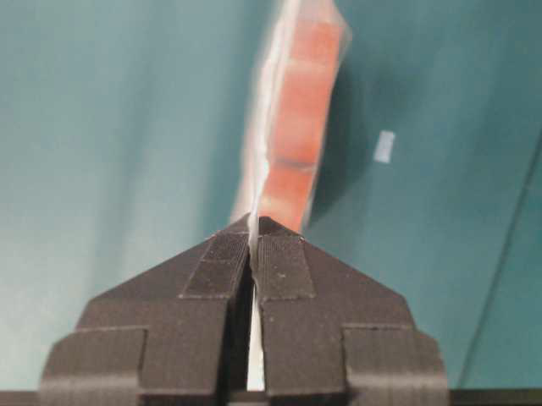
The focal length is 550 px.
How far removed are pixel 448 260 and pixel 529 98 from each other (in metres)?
0.099

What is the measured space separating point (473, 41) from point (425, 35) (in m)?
0.025

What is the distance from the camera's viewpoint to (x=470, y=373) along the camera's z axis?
1.105ft

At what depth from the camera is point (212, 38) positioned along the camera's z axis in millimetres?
302

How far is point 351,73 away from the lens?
0.299m

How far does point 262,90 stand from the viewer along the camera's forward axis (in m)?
0.304

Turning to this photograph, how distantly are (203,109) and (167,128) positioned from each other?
25 mm

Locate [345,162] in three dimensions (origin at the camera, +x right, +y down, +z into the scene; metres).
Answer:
(0.044, -0.027, 0.313)

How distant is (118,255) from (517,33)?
0.851 feet

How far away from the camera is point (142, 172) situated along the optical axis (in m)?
0.328

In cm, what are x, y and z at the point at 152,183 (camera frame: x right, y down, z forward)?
(-6.8, -1.7, 32.8)

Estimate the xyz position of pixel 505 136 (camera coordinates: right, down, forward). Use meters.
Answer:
(0.129, -0.041, 0.300)

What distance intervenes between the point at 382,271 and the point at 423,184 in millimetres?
57

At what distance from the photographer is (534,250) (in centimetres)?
31.3

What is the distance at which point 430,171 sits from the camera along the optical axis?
31.0 centimetres

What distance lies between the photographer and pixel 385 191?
1.035 ft

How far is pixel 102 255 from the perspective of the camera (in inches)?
13.59

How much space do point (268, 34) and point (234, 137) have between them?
0.195 feet
